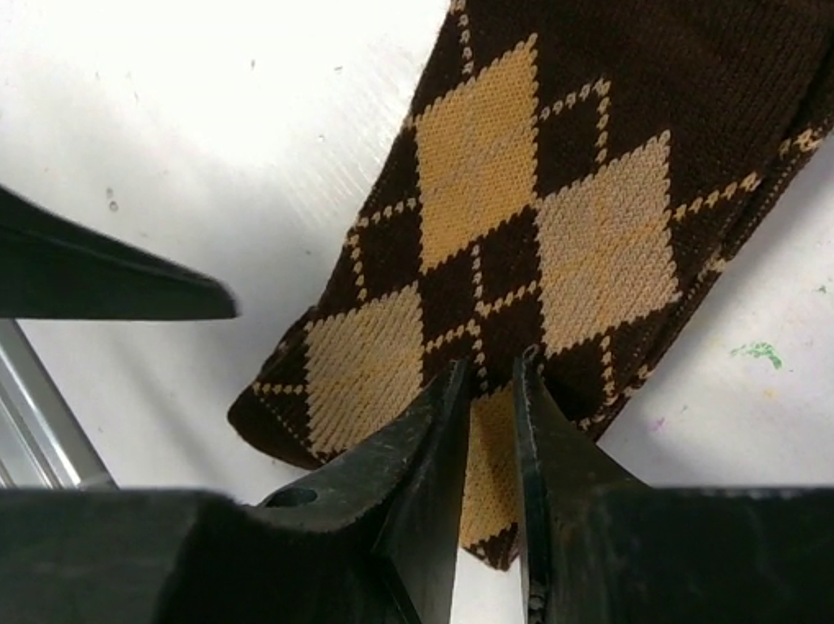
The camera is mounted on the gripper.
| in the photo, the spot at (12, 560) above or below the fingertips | Below |
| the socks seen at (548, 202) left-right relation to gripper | Right |
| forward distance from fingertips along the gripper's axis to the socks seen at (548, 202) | 2.3 cm |
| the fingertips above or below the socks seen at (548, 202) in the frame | Below |
